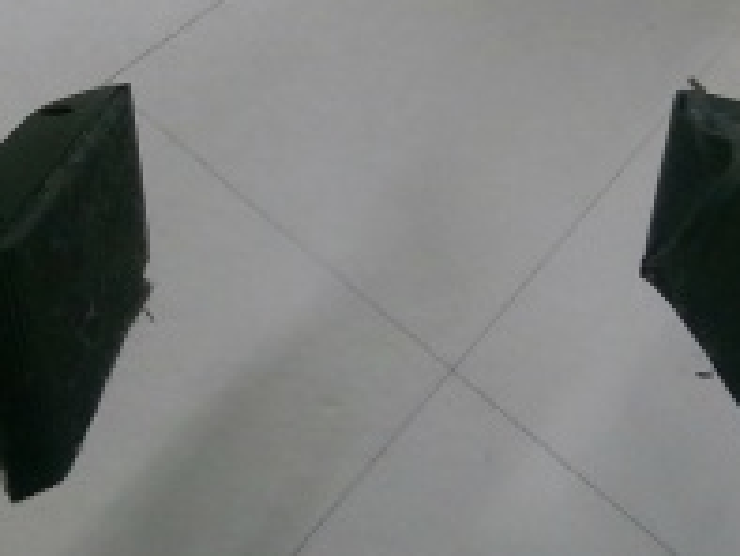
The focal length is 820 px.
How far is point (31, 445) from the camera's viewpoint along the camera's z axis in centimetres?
8.3

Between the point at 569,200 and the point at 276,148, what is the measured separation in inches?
2.40

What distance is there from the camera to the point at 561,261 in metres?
0.161

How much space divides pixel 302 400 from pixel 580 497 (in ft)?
0.163

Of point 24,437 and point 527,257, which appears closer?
point 24,437

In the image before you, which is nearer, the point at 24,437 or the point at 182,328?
the point at 24,437

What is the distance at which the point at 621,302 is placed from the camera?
0.158m

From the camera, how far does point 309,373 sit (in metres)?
0.145

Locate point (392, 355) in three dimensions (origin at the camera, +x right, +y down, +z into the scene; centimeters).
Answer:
(0.4, 1.4, 14.9)

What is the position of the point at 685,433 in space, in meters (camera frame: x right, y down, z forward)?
(0.056, 0.027, 0.148)

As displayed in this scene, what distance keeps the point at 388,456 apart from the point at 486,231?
4.9cm

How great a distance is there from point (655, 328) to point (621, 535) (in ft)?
0.129

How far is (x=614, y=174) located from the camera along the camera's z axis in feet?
0.562

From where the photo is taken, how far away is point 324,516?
0.442 feet

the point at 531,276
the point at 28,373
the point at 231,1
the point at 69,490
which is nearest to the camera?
the point at 28,373

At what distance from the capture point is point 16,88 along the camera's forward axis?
16.5 centimetres

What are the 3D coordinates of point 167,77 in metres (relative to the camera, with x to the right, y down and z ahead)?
(-0.043, -0.043, 0.171)

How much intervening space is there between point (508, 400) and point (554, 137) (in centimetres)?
6.0

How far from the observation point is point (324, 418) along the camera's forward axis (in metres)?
0.142

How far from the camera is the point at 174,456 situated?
13.6cm

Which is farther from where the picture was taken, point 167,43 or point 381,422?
point 167,43

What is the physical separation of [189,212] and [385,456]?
59 mm

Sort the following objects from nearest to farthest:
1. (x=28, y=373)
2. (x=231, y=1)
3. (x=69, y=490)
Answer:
(x=28, y=373), (x=69, y=490), (x=231, y=1)
